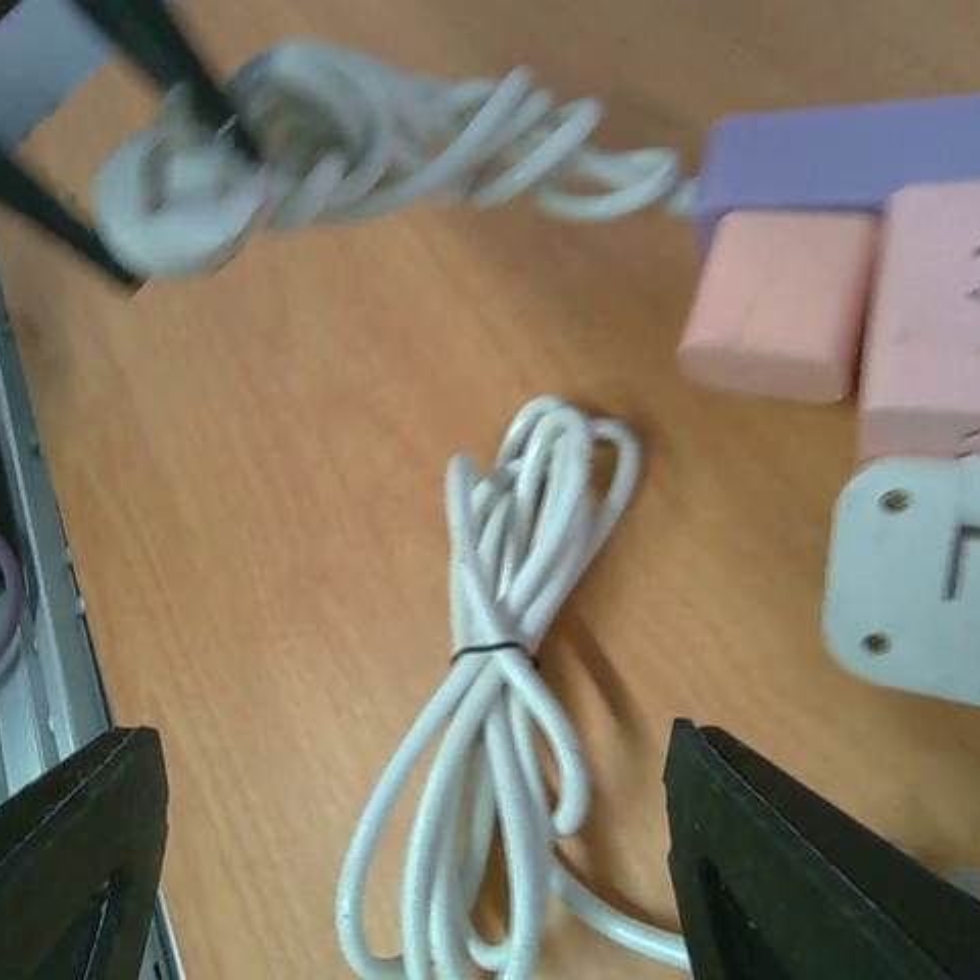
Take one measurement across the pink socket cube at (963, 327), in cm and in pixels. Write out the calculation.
Actual size: about 6.3 cm
Edge pixels: (963, 184), (963, 454)
Apparent size = 454 - 184 = 270 px
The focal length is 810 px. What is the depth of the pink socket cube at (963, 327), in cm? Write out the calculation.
Depth = focal length * actual size / apparent size = 810 * 6.3 / 270 = 18.9 cm
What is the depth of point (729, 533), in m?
0.240
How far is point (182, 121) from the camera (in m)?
0.170
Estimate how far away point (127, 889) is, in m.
0.084
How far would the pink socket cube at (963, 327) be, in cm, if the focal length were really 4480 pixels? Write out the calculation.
Depth = focal length * actual size / apparent size = 4480 * 6.3 / 270 = 104.5 cm
